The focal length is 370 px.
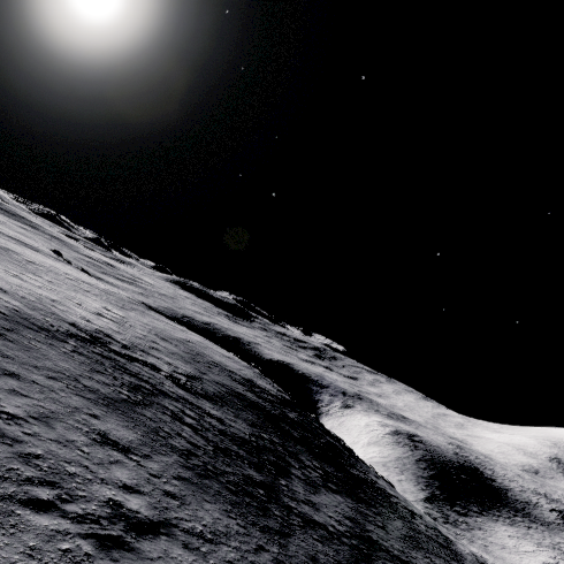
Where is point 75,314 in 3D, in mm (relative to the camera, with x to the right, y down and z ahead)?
(-11568, 1933, 20267)

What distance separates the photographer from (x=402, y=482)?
6752 cm

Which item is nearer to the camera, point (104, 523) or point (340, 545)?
point (104, 523)

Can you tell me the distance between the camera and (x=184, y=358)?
81.4ft

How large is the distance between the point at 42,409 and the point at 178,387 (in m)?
9.26

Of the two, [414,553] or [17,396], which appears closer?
[17,396]

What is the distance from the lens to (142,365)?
1849cm

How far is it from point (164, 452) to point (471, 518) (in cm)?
7472

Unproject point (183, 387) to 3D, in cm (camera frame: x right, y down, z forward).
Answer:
(-522, 566, 1904)

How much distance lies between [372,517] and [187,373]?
13125 millimetres

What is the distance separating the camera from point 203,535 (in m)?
8.93

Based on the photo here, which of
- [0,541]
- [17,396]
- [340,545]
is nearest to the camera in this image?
[0,541]

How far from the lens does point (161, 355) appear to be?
22.4 metres

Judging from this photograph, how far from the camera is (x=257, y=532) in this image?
10769 millimetres

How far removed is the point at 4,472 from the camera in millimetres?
6882

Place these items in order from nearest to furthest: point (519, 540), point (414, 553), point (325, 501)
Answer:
point (325, 501), point (414, 553), point (519, 540)

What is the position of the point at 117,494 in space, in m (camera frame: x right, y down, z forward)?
(-3.89, 5.07, 8.34)

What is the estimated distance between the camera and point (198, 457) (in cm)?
1282

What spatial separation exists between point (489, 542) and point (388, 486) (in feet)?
141

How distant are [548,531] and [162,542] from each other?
9490 centimetres

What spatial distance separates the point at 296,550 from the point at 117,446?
655cm

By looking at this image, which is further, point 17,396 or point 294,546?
point 294,546

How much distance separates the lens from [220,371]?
27.2m
